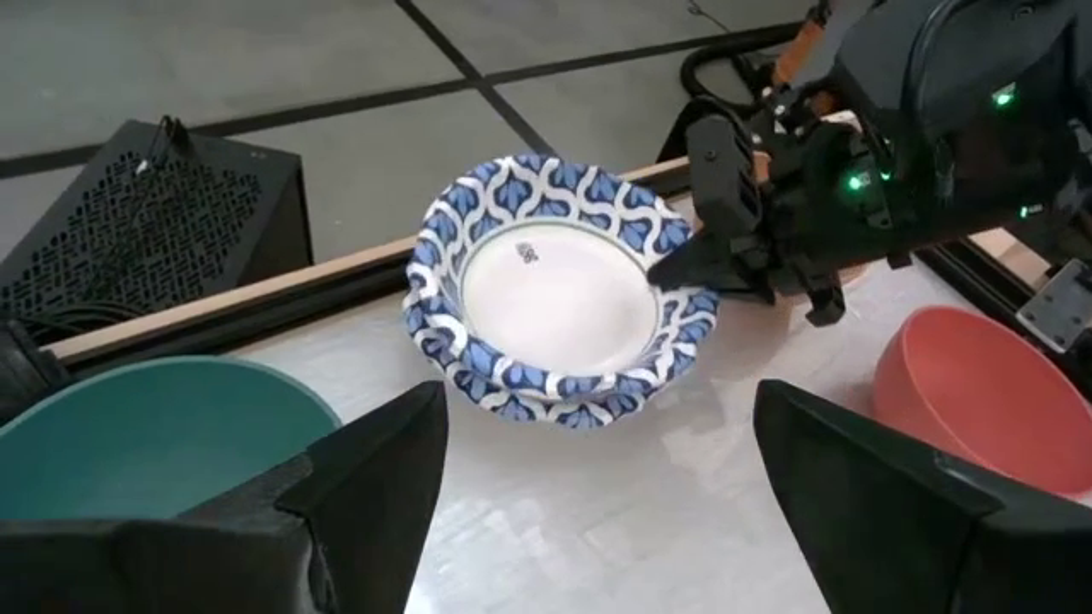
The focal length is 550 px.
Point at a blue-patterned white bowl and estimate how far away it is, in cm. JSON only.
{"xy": [543, 237], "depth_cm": 40.0}
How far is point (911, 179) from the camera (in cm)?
26.1
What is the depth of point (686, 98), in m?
2.40
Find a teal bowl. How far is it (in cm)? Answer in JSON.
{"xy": [145, 440], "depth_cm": 27.3}
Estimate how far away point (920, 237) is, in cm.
27.3
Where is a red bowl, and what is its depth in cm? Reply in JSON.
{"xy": [973, 393], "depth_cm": 44.5}
